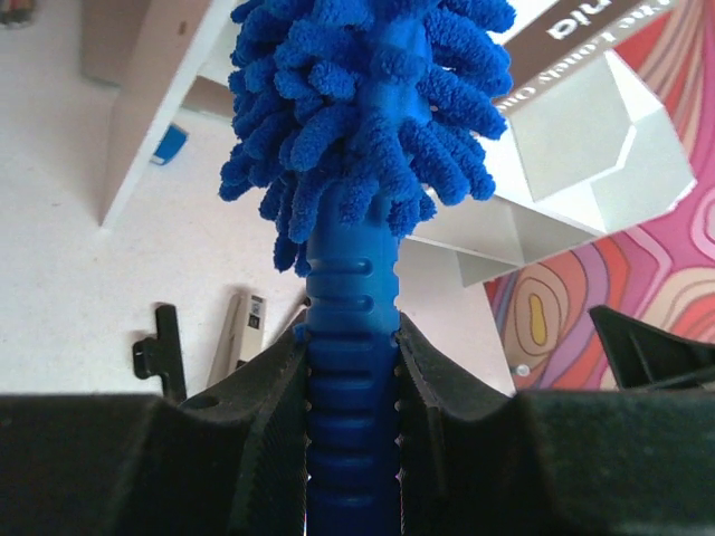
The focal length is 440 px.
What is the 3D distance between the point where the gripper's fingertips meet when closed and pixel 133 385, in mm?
335

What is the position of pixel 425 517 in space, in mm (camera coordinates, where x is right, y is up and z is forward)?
(12, -45, 79)

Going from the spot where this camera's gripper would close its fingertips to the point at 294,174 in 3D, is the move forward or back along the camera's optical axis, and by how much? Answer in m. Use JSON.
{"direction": "back", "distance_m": 0.037}

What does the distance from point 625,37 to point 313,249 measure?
245 mm

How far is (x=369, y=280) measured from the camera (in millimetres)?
109

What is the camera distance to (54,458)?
0.102 feet

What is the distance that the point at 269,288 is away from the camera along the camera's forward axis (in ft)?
1.724

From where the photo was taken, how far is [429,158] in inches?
3.90

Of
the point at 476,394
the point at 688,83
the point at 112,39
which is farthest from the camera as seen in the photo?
the point at 688,83

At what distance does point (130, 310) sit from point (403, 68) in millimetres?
408

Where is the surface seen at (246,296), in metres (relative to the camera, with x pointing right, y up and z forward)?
(-0.119, -0.031, 0.470)

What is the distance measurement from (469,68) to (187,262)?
0.424 m

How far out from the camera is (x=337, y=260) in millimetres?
108

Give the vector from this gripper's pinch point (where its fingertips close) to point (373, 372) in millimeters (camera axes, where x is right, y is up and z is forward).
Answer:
(6, -8, -43)

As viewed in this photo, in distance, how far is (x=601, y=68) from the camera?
44.3cm

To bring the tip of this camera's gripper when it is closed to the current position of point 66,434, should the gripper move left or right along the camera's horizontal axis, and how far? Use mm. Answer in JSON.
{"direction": "left", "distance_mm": 20}

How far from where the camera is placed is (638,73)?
68.1cm

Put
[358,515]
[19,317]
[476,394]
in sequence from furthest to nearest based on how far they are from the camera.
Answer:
[19,317] > [358,515] > [476,394]

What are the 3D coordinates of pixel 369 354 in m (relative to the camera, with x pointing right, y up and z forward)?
(0.003, -0.021, 0.106)

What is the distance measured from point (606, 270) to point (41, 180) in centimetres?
77.7

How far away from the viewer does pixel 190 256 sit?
0.477 metres

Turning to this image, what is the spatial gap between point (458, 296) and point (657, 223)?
321mm

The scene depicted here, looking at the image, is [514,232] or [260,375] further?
[514,232]

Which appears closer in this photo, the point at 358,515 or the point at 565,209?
the point at 358,515

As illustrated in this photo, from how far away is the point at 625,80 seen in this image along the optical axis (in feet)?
1.667

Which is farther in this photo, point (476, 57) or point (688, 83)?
point (688, 83)

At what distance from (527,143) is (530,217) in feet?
0.734
